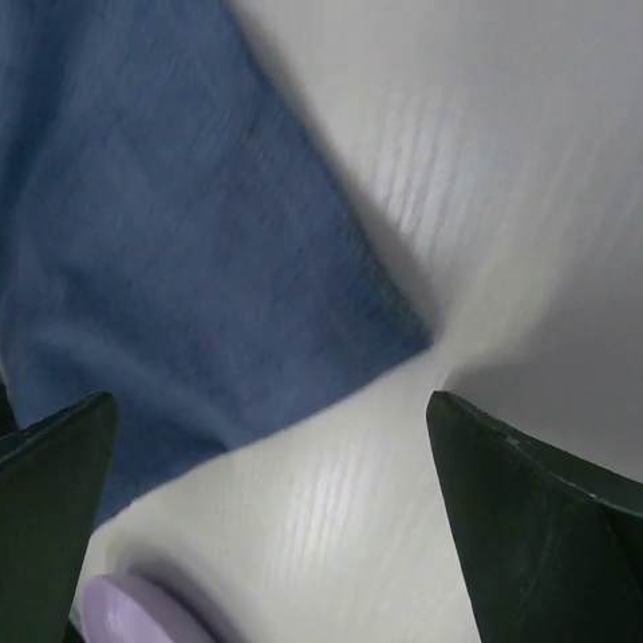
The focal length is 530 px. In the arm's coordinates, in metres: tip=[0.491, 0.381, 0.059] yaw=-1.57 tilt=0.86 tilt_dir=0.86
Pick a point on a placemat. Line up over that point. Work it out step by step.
Placemat: at (149, 241)
Going straight down, the gripper lands at: (330, 366)
Error right in the picture ≈ -0.085 m
Error up in the picture ≈ 0.029 m
Picture right, in the arm's axes = (cos(yaw), sin(yaw)) = (cos(-1.57), sin(-1.57)) = (0.001, -1.000)
Picture up, in the arm's axes = (-sin(yaw), cos(yaw)) = (1.000, 0.001)
Move = error right · picture right + error up · picture up = -0.085 · (0.001, -1.000) + 0.029 · (1.000, 0.001) = (0.029, 0.085) m
Target = tip + move = (0.491, 0.381) + (0.029, 0.085) = (0.520, 0.466) m
Distance to move = √(0.029² + 0.085²) = 0.090 m
Already lined up (within 0.02 m)? 0.090 ≥ 0.02, so no
